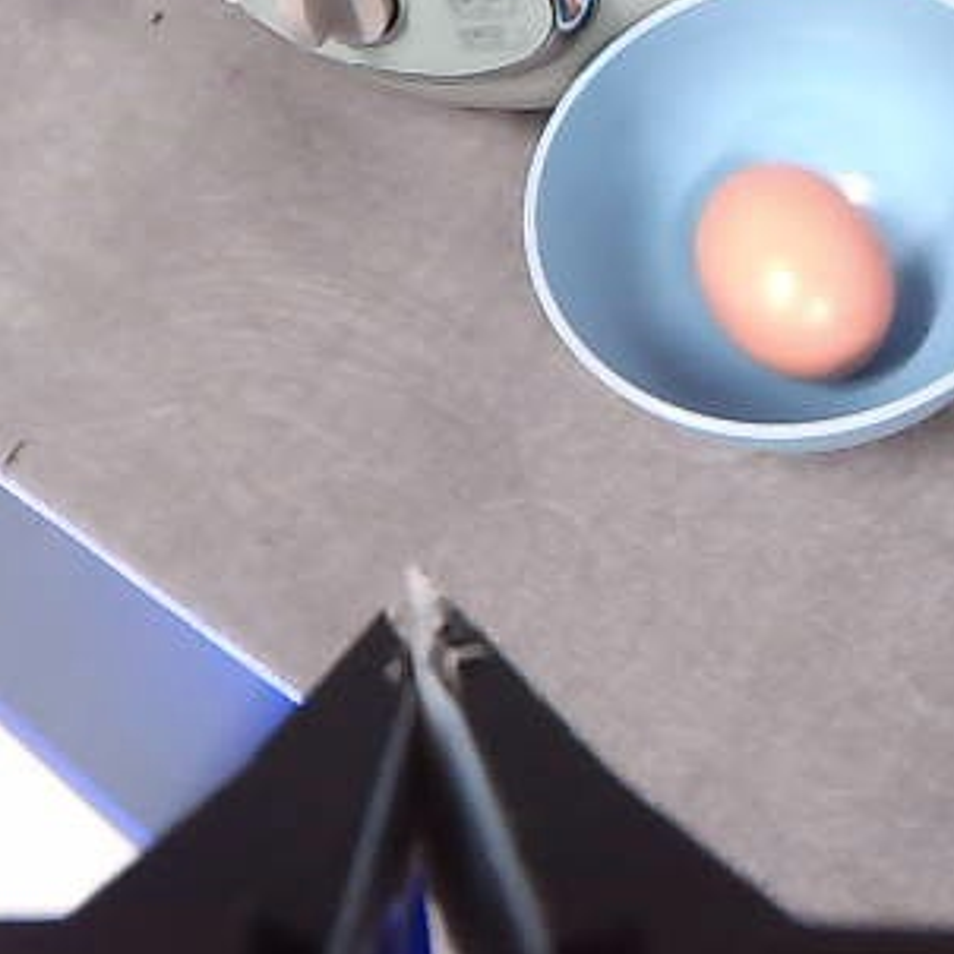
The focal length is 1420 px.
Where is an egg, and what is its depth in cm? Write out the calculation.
Position in the image: (794, 270)
Edges: (796, 169), (796, 377)
Span in the image = 377 - 169 = 208 px
Physical span ≈ 5.0 cm
Distance from the camera = focal length × physical span / span in the image = 1420 × 5.0 / 208 = 34.1 cm
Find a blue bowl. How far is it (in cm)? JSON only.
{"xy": [857, 74], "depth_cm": 35.1}
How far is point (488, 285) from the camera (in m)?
0.401
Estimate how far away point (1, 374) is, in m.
0.441
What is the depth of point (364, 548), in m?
0.380
